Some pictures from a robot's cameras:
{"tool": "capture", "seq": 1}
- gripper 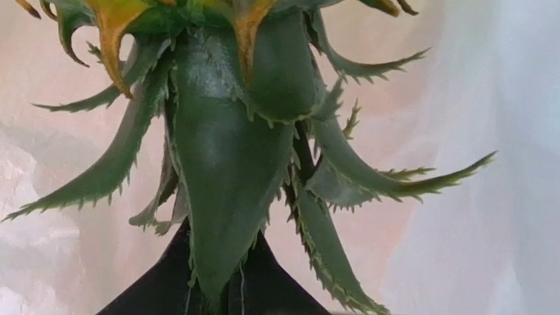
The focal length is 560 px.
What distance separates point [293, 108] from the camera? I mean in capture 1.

100 millimetres.

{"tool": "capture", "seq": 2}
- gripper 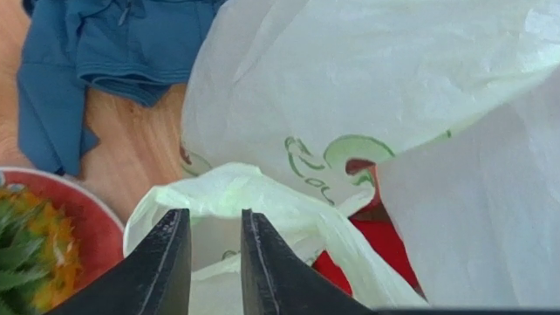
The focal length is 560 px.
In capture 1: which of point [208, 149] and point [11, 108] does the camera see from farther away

Point [11, 108].

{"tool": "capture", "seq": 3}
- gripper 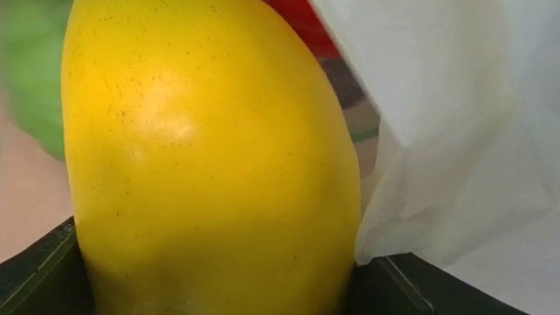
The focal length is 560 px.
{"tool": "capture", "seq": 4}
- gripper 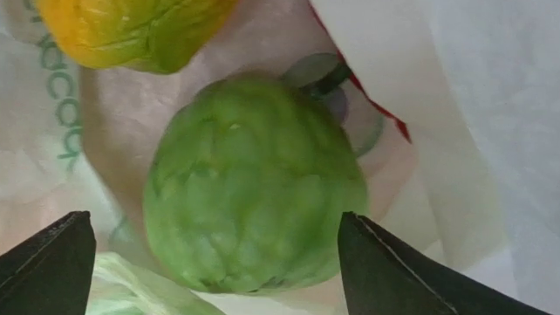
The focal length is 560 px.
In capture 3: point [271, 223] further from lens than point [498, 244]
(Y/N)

N.

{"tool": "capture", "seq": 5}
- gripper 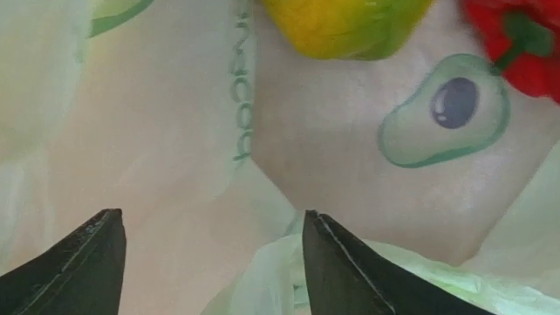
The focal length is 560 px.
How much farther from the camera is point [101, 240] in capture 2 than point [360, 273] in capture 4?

294 millimetres.

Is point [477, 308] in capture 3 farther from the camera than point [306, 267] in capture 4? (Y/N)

N.

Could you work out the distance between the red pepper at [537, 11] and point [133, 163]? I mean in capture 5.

158 millimetres.

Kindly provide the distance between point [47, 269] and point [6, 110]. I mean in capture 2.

179 millimetres.

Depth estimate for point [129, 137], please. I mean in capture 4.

190 millimetres.

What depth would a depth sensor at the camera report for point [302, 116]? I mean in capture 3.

102 millimetres.

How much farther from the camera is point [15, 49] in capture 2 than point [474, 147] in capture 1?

100 millimetres.

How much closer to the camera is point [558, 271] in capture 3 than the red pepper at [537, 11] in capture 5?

43 millimetres.

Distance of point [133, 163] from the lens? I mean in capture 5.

223 millimetres.

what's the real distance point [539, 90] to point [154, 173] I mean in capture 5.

153 millimetres.

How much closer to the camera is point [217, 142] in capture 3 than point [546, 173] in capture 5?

175 millimetres.

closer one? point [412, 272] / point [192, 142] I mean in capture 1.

Point [192, 142].

